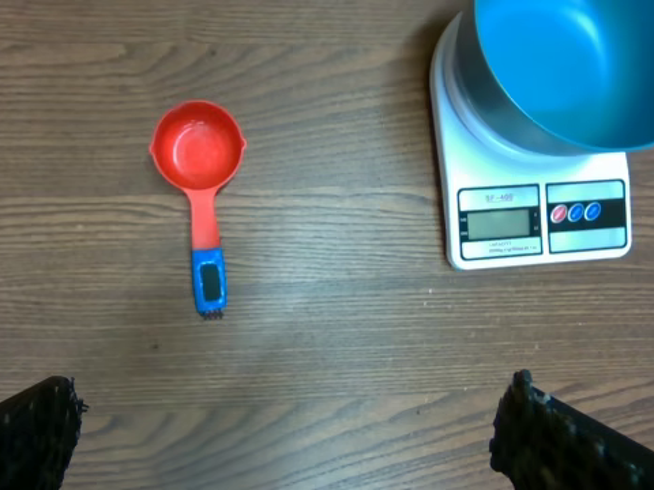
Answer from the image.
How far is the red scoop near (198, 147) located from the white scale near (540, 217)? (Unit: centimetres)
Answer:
27.0 centimeters.
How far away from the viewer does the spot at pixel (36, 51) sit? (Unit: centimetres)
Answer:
32.4 centimeters.
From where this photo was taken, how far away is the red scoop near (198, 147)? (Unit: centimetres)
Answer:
33.0 centimeters.
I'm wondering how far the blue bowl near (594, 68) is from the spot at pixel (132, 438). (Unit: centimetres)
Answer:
44.5 centimeters.
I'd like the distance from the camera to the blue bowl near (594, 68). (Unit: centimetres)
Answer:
35.5 centimeters.
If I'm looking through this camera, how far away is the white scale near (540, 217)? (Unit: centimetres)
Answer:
35.7 centimeters.
